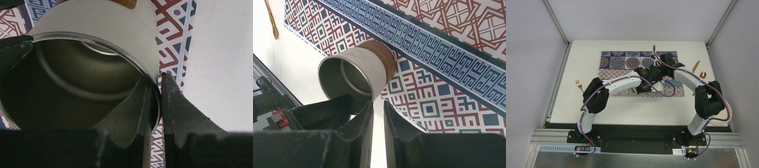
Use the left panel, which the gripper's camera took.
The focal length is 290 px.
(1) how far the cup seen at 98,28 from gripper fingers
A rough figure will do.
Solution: The cup seen at 98,28 is 4 cm away.
